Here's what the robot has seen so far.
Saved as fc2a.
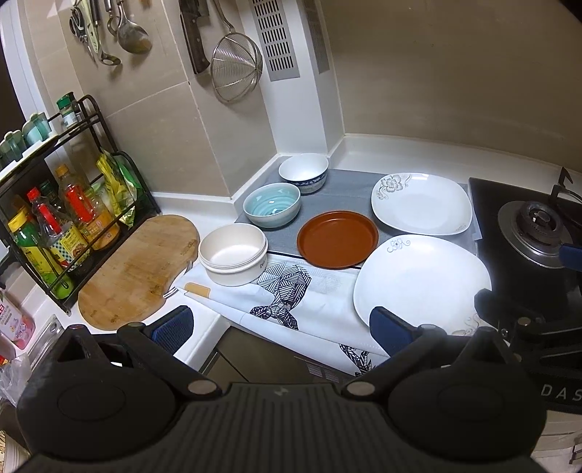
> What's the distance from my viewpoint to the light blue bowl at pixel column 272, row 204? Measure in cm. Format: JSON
{"value_cm": 58.0}
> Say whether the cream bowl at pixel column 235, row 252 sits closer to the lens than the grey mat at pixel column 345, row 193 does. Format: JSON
{"value": true}
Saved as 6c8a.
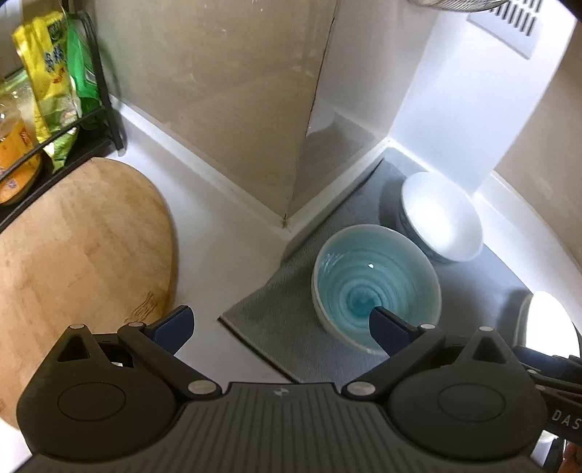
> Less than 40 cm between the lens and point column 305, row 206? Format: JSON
{"value": true}
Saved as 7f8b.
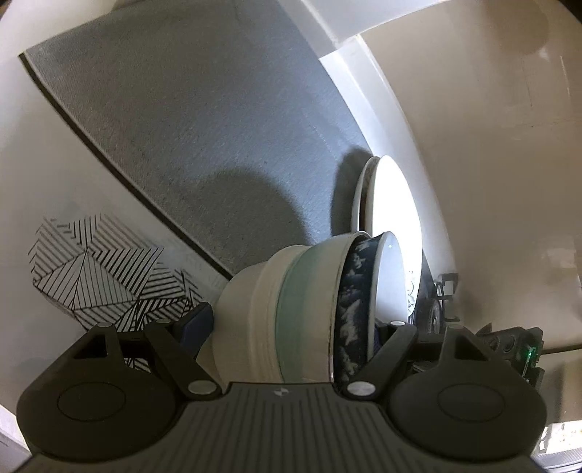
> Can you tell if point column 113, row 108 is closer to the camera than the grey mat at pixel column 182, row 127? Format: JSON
{"value": true}
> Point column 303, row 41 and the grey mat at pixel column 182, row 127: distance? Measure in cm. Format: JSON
{"value_cm": 23.1}
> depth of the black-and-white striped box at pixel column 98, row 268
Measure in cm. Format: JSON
{"value_cm": 11.8}
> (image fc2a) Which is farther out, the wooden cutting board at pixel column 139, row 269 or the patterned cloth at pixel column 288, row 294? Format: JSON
{"value": "wooden cutting board"}
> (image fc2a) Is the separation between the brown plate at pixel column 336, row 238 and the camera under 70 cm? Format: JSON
{"value": true}
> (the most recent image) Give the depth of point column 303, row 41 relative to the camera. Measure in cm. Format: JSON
{"value_cm": 27.7}
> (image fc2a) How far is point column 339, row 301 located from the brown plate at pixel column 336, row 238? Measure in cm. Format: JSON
{"value_cm": 13.9}
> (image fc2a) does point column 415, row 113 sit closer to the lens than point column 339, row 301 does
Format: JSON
{"value": false}
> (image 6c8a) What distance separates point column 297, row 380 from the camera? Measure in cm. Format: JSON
{"value_cm": 20.8}
